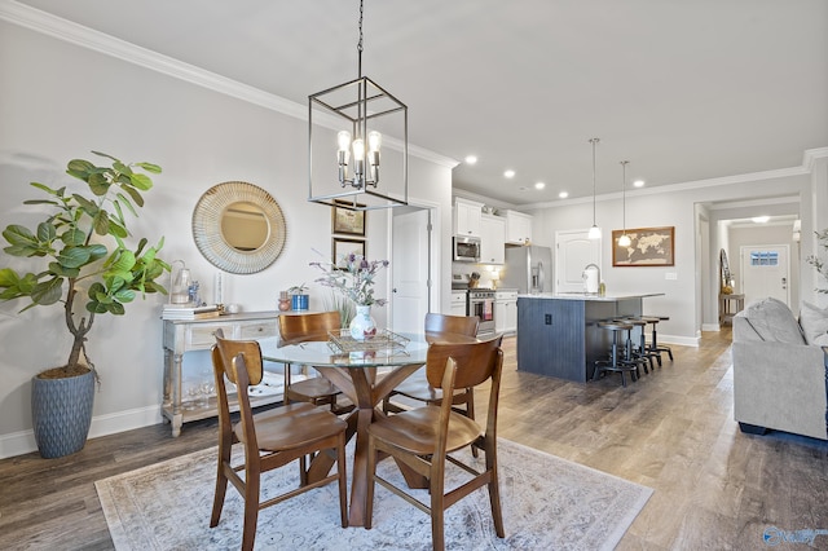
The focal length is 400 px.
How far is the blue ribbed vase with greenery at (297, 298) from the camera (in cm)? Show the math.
Endpoints: (298, 285), (298, 312)
Real span ≈ 24.3 cm
Span in the image = 312 - 285 = 27 px
Depth = focal length · real span / span in the image = 400 · 24.3 / 27 = 360.0 cm
